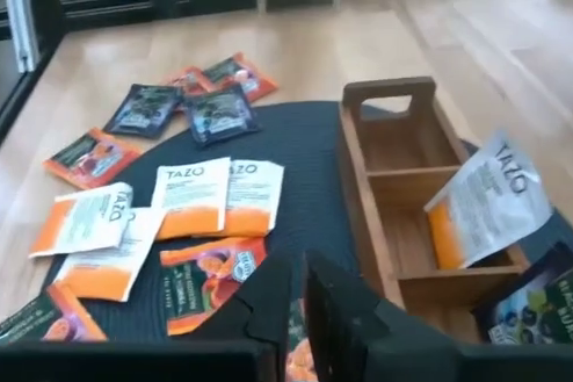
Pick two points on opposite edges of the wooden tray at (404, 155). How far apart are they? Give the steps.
Real size ≈ 18.9 cm
Opposite edges: (349, 84), (476, 328)
Size in pixels = √((476 - 349)² + (328 - 84)²) = 275 px
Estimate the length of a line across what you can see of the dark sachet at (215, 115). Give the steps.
Real size ≈ 6.3 cm
Opposite edges: (190, 123), (250, 106)
Size in pixels = √((250 - 190)² + (123 - 106)²) = 62 px
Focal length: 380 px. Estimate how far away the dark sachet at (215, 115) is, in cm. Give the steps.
Distance from the camera = focal length · real size / size in pixels = 380 · 6.3 / 62 = 38.6 cm
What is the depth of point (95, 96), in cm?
44.1
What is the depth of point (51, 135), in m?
0.40
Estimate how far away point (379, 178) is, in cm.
25.2
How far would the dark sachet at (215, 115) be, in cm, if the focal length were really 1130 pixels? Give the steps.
Distance from the camera = focal length · real size / size in pixels = 1130 · 6.3 / 62 = 114.8 cm
